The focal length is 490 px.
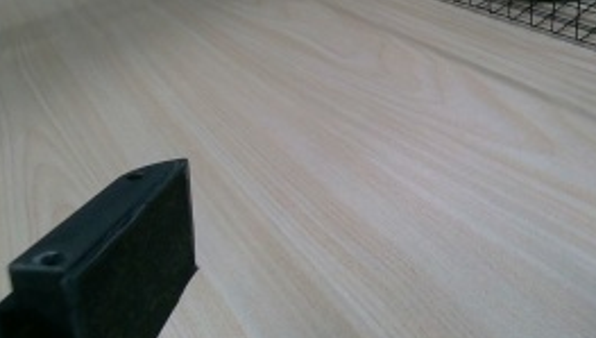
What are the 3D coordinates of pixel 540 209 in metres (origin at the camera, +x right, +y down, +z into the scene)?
(0.086, 0.015, 0.168)

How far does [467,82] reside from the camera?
0.228 metres

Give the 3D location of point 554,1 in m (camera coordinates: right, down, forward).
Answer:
(0.140, -0.092, 0.252)

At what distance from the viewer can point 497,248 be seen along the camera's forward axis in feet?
0.533

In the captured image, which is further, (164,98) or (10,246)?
(164,98)

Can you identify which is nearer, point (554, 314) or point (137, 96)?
point (554, 314)

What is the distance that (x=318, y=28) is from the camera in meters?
0.306

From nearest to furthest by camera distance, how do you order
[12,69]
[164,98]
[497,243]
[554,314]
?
[554,314]
[497,243]
[164,98]
[12,69]

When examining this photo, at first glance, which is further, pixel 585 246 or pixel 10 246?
pixel 10 246

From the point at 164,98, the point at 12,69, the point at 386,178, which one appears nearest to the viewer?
the point at 386,178

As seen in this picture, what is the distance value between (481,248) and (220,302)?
0.093m

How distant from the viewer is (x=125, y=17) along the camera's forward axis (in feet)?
1.313

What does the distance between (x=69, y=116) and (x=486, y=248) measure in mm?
252

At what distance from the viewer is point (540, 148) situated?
0.614ft

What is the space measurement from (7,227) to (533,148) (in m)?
0.237

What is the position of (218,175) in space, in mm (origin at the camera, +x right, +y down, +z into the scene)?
(-35, 3, 231)

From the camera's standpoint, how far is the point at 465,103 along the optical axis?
8.63 inches

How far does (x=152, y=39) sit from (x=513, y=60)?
24.5cm

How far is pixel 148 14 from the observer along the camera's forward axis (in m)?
0.391

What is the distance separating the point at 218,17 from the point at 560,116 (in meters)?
0.247

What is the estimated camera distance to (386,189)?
0.196 metres

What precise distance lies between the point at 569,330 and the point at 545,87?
117 millimetres

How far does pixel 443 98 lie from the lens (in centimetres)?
22.5
